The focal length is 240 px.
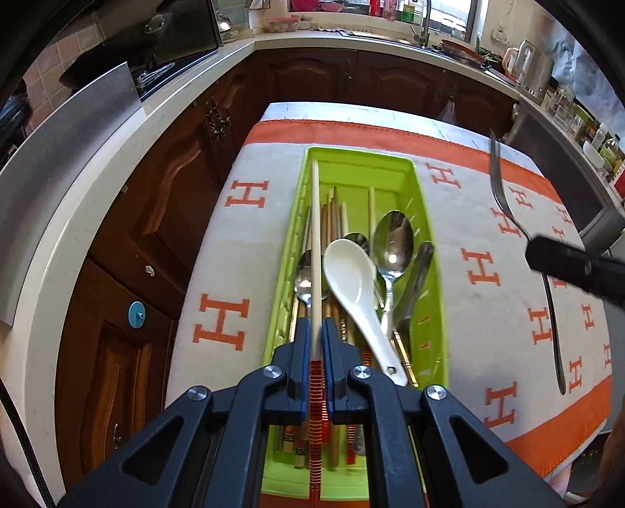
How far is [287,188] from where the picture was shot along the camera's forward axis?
267mm

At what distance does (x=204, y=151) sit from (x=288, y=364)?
19.36 inches

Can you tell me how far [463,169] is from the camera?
304 millimetres

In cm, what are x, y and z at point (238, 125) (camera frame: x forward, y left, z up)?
(59.1, 21.0, 40.5)

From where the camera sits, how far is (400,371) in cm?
14.2

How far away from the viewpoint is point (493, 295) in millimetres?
201

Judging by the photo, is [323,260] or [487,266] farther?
[487,266]

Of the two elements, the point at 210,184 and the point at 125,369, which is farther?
the point at 210,184

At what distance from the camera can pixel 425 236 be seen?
187mm

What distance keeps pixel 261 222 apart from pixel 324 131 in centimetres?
20.2

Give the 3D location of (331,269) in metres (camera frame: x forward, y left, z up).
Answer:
(0.186, -0.016, -0.003)

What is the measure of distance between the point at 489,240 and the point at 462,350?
14.9 cm

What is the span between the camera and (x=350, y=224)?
238 mm

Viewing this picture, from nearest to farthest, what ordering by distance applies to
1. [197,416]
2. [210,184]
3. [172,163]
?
1. [197,416]
2. [172,163]
3. [210,184]

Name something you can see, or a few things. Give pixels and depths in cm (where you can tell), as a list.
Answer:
- white counter (59, 219)
- pale chopstick (315, 242)
- fork (500, 197)
- white spoon (352, 281): 18.6 cm
- green tray (426, 219): 18.8 cm

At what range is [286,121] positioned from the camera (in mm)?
349

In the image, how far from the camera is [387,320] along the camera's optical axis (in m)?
0.174

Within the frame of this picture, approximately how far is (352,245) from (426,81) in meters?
0.883
